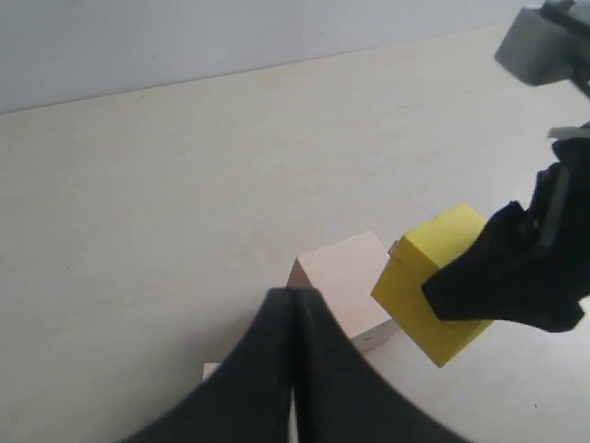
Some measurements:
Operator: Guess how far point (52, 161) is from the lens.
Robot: 50.2 cm.
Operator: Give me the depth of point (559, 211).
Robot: 19.9 cm.
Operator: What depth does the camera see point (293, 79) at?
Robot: 66.6 cm.
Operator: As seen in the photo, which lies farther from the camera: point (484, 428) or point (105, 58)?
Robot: Point (105, 58).
